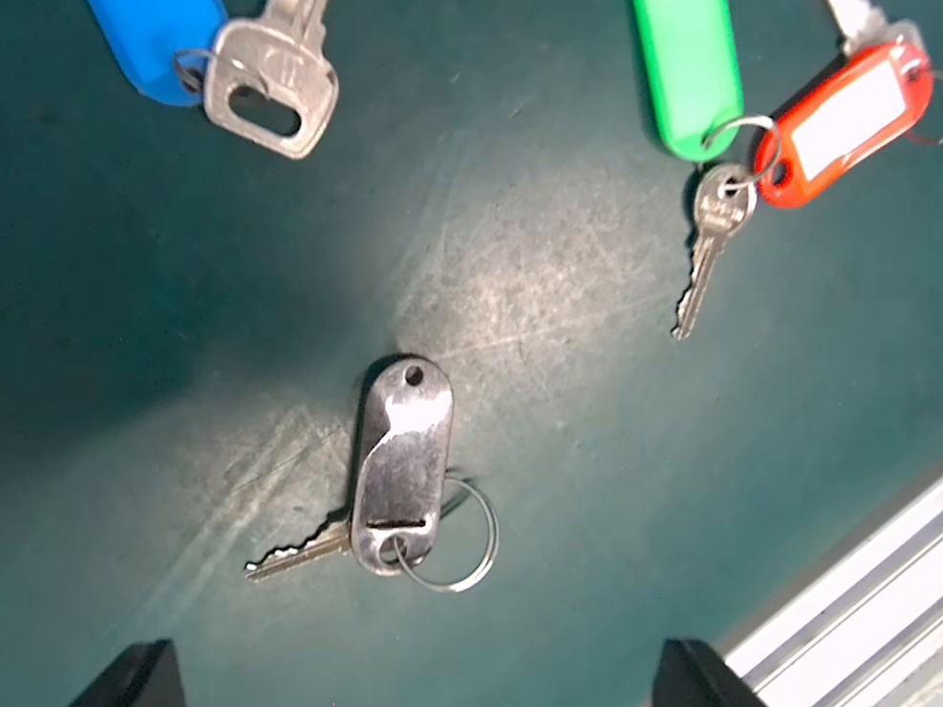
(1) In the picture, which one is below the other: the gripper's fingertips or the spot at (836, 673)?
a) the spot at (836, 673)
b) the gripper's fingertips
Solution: a
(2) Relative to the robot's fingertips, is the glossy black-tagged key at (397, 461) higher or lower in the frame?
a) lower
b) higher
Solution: b
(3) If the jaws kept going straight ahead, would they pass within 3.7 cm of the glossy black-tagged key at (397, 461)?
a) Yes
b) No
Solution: a
